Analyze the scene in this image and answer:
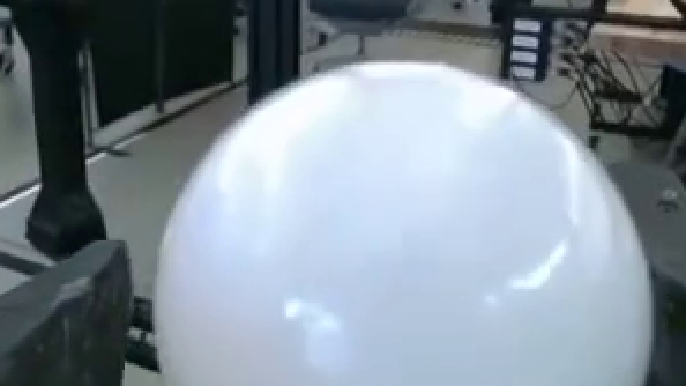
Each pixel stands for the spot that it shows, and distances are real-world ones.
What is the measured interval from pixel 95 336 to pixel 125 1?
3402mm

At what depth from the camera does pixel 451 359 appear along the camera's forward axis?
0.265 feet

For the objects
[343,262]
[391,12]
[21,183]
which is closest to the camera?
[343,262]

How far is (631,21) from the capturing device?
6.578ft

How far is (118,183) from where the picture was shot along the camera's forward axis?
2.90 metres

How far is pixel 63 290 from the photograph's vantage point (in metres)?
0.09

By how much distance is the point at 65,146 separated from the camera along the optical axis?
746 mm

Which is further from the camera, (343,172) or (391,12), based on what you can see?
(391,12)

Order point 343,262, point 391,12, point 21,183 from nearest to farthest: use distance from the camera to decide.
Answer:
1. point 343,262
2. point 21,183
3. point 391,12

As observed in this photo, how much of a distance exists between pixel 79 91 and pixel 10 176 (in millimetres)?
2511

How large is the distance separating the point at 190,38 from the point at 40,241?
2974 mm

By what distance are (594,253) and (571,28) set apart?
6.982ft

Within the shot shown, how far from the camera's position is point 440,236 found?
0.08 meters

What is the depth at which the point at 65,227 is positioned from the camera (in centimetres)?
76.2

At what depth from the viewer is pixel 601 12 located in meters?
2.06

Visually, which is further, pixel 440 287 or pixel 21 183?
pixel 21 183

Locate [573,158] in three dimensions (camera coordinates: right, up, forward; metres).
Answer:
(0.028, 0.004, 0.092)

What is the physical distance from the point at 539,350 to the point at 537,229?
1.3 cm

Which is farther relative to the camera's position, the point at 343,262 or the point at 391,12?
the point at 391,12

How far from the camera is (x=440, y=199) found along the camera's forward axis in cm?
8.3

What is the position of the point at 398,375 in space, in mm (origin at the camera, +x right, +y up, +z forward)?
(6, -19, 81)

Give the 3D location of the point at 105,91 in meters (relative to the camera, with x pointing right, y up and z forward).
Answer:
(-1.085, 0.463, 3.302)

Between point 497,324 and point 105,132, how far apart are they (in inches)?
137.56
